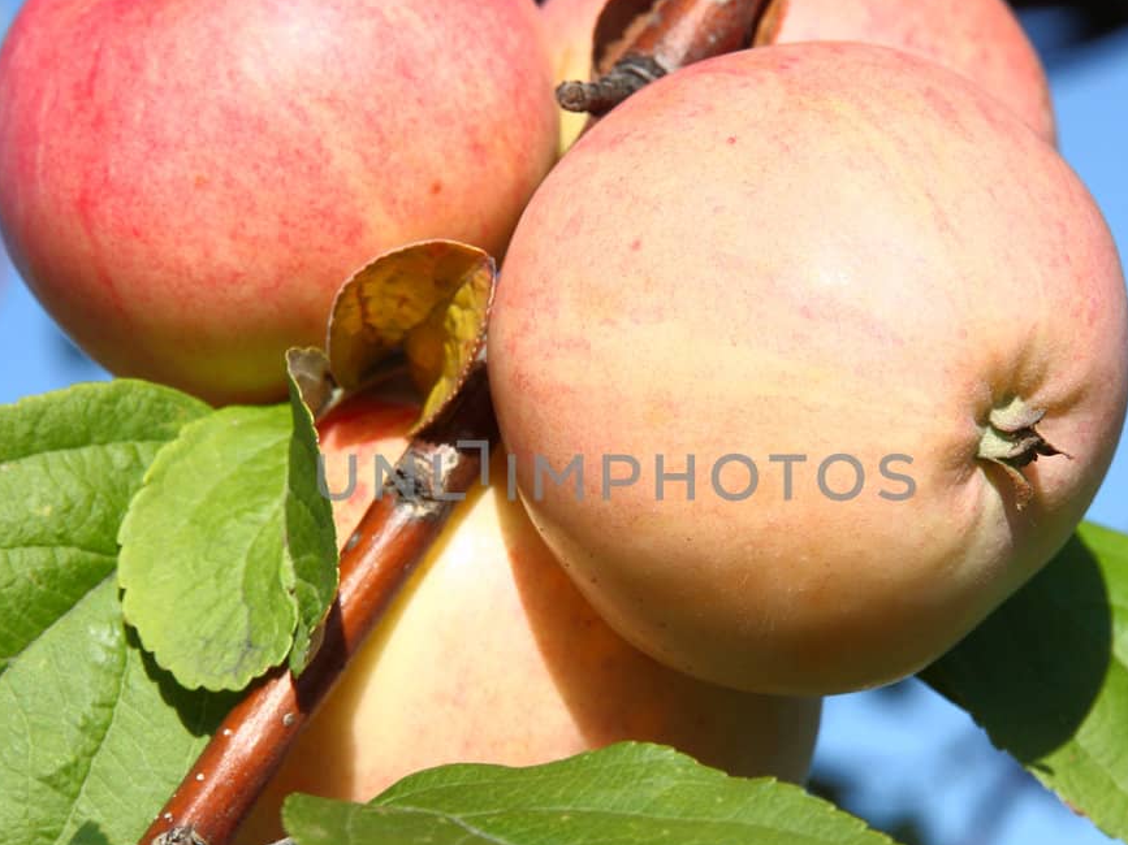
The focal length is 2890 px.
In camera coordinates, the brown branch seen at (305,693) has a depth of 31.0 centimetres.
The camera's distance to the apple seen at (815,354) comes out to 29.0 centimetres.
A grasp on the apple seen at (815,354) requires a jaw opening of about 6.7 centimetres.
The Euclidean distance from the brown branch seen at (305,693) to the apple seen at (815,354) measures 6.7 centimetres.
